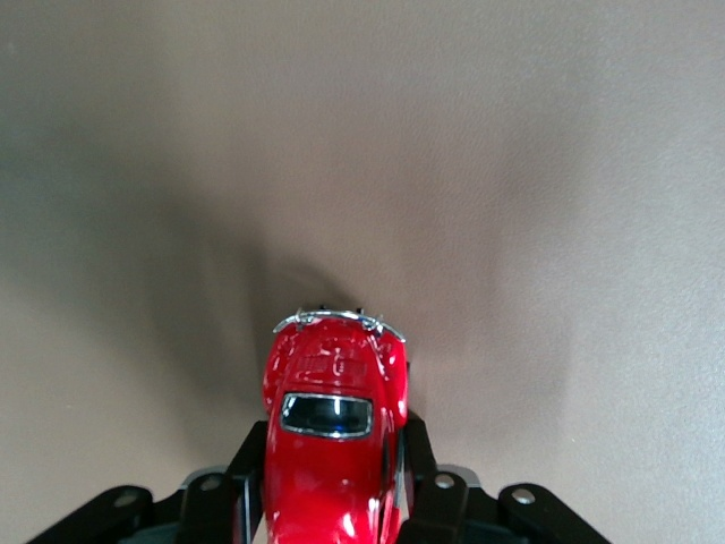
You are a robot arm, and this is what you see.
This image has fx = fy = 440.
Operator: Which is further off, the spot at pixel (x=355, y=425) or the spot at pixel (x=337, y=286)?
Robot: spot at pixel (x=337, y=286)
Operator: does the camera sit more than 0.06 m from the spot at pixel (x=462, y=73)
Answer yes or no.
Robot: Yes.
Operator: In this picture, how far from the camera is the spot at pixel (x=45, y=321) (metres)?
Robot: 0.180
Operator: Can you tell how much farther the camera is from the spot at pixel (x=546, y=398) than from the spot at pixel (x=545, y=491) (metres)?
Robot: 0.038
